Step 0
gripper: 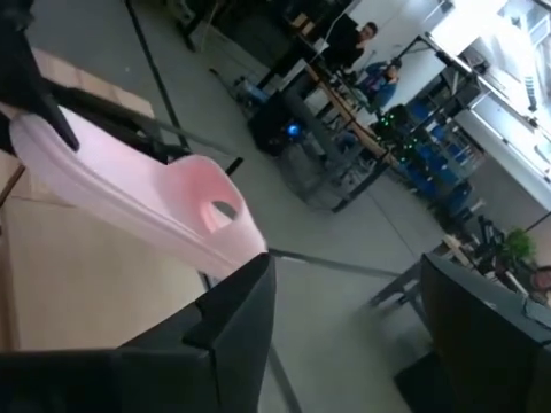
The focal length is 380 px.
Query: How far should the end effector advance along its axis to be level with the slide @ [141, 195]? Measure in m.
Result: It's 0.130 m.
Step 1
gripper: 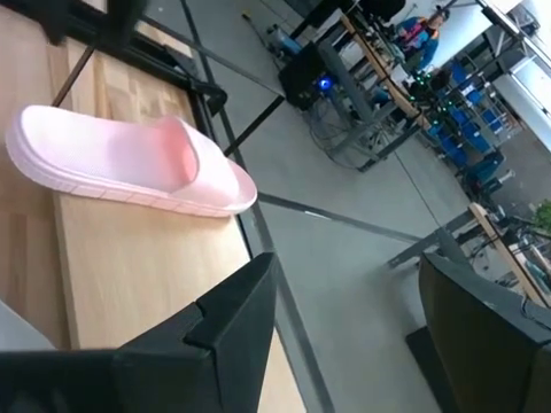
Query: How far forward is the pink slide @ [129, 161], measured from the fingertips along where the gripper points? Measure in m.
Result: Roughly 0.248 m.
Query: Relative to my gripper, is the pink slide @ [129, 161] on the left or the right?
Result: Left!
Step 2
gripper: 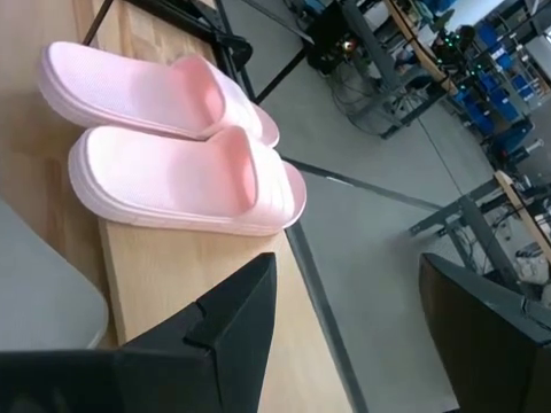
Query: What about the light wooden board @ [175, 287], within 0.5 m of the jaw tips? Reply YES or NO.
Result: YES.
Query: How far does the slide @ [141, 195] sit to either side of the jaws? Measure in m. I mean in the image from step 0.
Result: Close to 0.126 m to the left.
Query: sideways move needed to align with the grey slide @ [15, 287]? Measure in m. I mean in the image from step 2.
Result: Approximately 0.209 m to the left.
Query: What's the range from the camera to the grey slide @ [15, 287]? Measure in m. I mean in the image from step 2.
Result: I'd estimate 0.240 m.
